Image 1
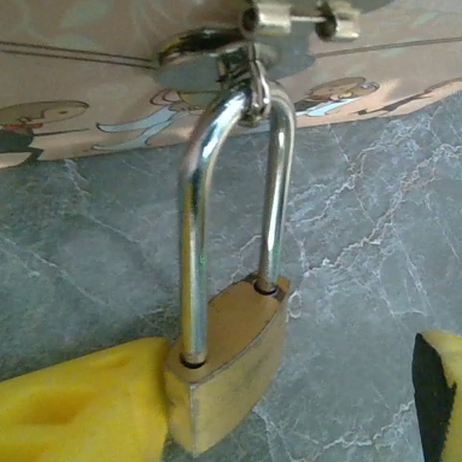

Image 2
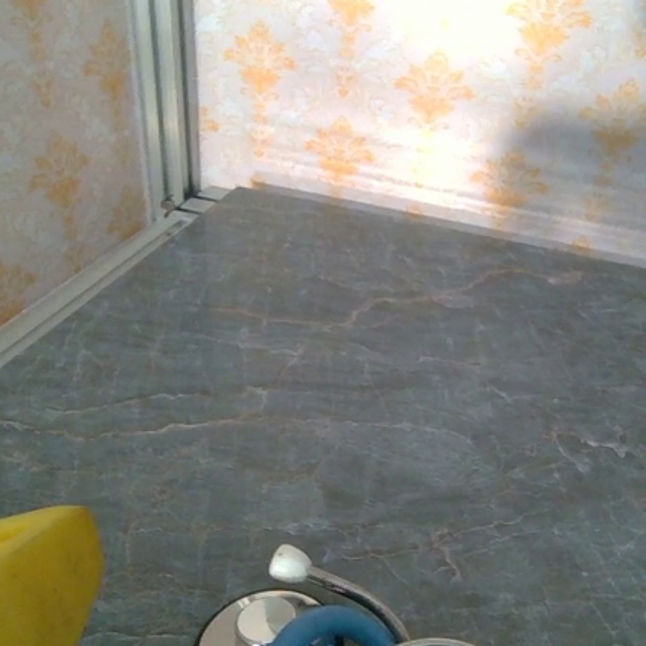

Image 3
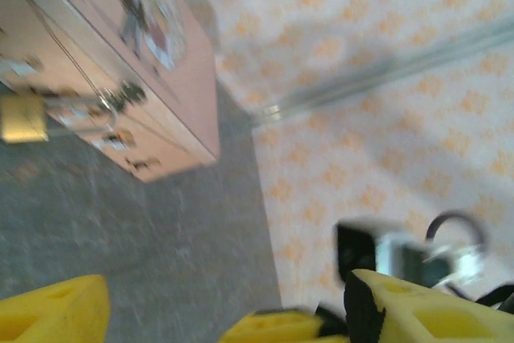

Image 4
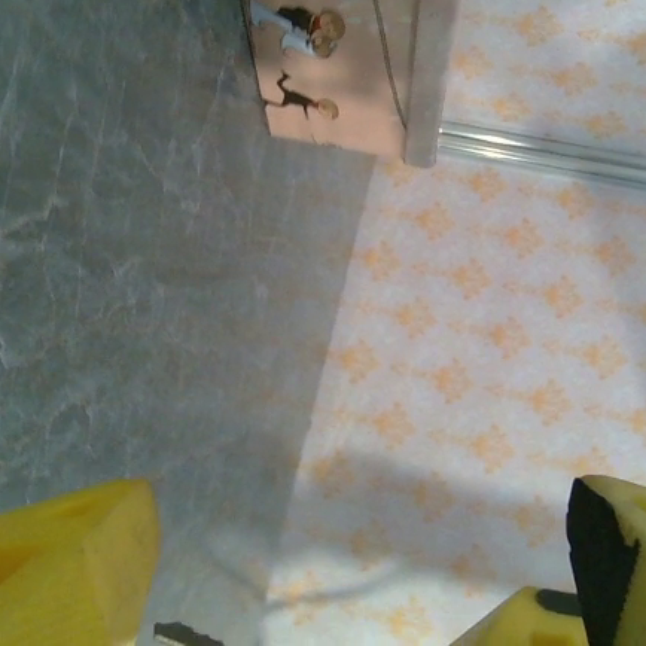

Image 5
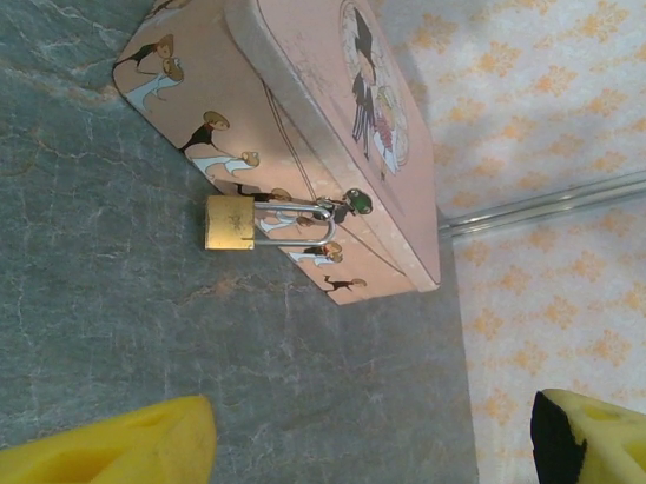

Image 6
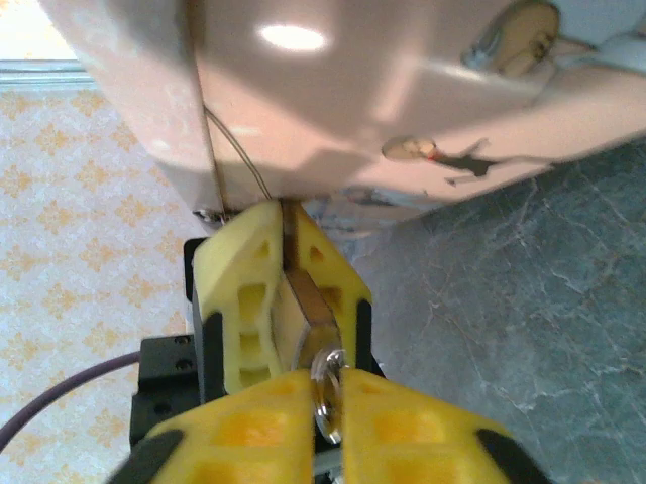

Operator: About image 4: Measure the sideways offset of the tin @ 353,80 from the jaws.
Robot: 0.7 cm to the left to line up with the tin @ 353,80.
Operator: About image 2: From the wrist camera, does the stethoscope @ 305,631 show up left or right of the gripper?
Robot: Hmm, left.
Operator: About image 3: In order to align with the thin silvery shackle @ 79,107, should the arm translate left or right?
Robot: Hmm, left.
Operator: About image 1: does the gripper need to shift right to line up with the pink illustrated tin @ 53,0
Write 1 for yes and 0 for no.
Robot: 0
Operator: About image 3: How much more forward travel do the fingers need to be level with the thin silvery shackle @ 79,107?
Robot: Approx. 17.9 cm.
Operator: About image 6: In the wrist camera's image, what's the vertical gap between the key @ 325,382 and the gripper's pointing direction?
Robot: You need 0.2 cm up.
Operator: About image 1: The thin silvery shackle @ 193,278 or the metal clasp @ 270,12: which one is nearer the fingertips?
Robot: My pick is the thin silvery shackle.
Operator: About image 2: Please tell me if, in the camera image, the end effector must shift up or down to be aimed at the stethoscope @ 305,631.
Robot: Nudge it down.
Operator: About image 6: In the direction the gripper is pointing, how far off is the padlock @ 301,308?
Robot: Roughly 1.2 cm ahead of the tips.
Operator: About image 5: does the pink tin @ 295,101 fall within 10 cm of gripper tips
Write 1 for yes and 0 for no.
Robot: 0
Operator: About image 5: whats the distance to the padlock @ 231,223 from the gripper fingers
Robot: approx 18.0 cm
